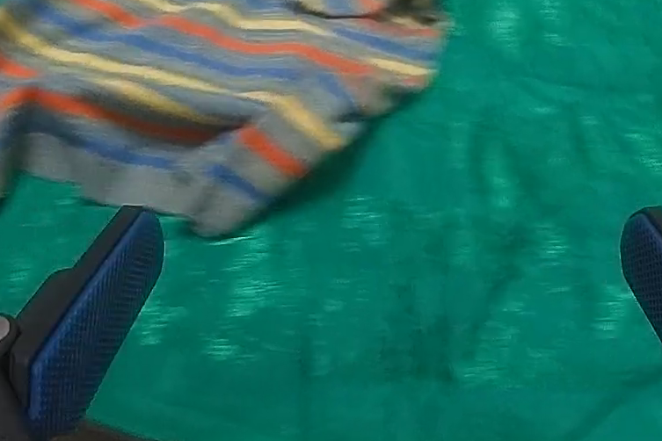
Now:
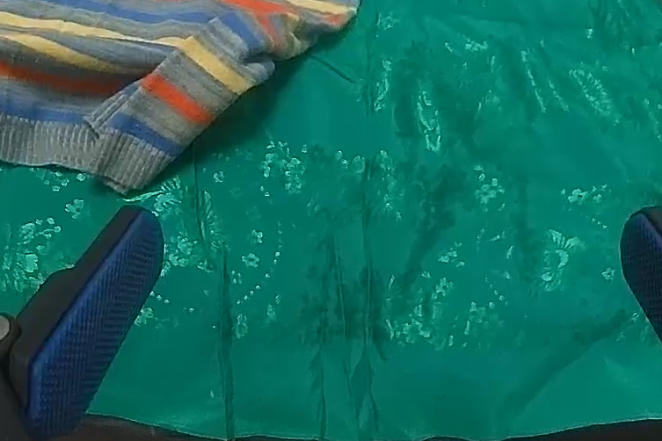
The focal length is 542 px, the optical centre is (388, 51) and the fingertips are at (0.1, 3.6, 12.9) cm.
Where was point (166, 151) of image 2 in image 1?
[258, 200]
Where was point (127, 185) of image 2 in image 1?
[216, 230]
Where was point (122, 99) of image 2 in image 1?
[217, 150]
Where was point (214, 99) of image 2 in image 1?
[308, 154]
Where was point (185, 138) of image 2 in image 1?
[278, 189]
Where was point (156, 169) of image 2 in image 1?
[247, 216]
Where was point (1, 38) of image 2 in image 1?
[93, 81]
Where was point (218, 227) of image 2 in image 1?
[302, 272]
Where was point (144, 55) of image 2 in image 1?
[240, 109]
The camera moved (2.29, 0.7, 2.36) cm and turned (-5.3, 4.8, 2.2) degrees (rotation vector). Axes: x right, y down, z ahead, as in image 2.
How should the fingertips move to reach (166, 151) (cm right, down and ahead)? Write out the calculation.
Same point in image 1: (258, 200)
Lens distortion: too large to triangulate
Depth: about 27.0 cm
Right of the camera: about -11.9 cm
Down from the camera: about 5.4 cm
From the fingertips = (right, down, depth) - fingertips = (-11.9, 5.4, 27.0) - (0.1, 3.6, 12.9) = (-12.0, 1.8, 14.1) cm
Is that point where the fingertips would close? no
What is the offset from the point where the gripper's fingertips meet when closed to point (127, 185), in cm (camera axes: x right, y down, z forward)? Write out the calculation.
Same point in image 1: (216, 230)
Lens distortion: too large to triangulate
Depth: about 26.2 cm
Right of the camera: about -14.1 cm
Down from the camera: about 7.3 cm
From the fingertips = (right, down, depth) - fingertips = (-14.1, 7.3, 26.2) - (0.1, 3.6, 12.9) = (-14.2, 3.7, 13.3) cm
Is that point where the fingertips would close? no
